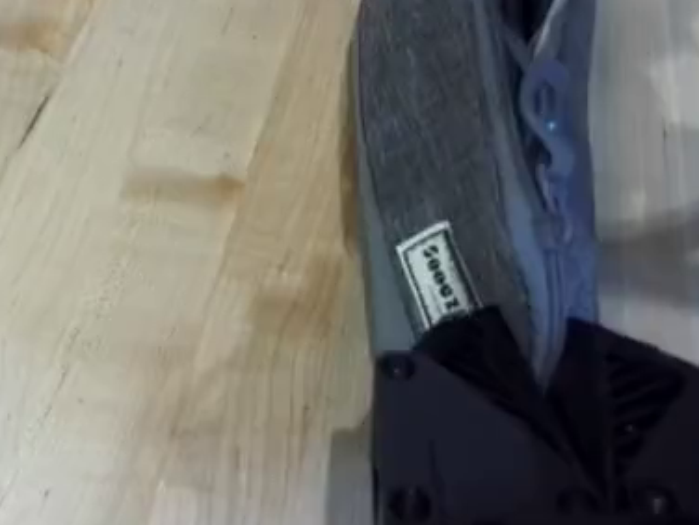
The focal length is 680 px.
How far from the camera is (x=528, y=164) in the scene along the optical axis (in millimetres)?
192

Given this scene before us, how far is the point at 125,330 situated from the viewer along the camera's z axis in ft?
0.794

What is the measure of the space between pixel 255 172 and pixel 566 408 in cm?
16.9

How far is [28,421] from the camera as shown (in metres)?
0.223

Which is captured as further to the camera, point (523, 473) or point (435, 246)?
point (435, 246)

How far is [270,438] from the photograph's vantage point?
0.229 meters

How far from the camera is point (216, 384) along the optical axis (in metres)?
0.236

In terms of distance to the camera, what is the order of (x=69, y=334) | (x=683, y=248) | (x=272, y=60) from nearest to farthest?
1. (x=69, y=334)
2. (x=683, y=248)
3. (x=272, y=60)

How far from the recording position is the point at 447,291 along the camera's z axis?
7.91 inches

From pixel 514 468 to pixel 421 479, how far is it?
1.8 centimetres

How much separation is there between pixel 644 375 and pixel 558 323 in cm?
2.4

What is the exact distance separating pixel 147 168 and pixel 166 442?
0.370ft

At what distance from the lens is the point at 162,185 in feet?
0.898

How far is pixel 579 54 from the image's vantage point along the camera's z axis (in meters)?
0.200

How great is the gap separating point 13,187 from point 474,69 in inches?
7.22

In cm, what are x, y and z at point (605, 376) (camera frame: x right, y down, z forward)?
(6.1, 2.7, 15.9)

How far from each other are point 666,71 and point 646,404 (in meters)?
0.244

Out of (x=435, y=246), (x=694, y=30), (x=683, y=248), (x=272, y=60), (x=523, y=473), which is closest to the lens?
(x=523, y=473)

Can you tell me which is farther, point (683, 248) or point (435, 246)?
point (683, 248)

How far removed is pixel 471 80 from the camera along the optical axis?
0.193 m

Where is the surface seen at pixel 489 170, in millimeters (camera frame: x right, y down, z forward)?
(39, -25, 187)

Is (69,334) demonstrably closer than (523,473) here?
No

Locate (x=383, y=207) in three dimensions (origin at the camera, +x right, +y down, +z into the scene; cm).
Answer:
(1.2, -1.9, 24.1)
